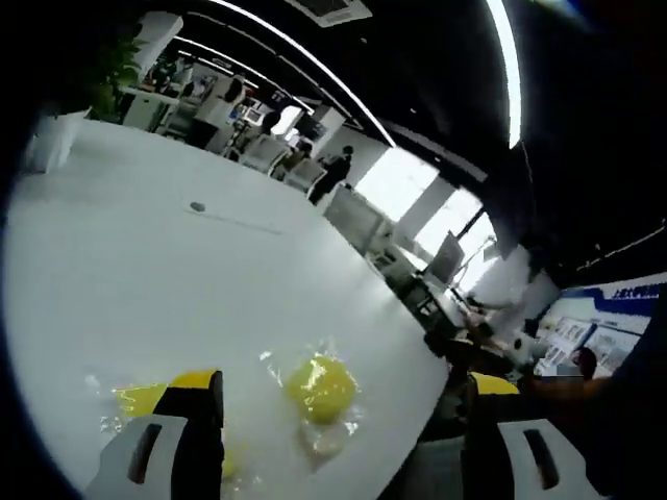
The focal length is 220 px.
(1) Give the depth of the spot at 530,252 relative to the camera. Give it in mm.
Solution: About 2820 millimeters.
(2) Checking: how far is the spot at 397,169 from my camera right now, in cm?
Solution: I'd say 442.0 centimeters.
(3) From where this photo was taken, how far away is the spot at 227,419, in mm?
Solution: Close to 153 millimeters.
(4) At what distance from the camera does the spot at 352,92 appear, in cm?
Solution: Approximately 299.4 centimeters.
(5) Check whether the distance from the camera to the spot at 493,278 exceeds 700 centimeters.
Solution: No.
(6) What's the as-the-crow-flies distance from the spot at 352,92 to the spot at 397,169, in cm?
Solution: Close to 199.8 centimeters.
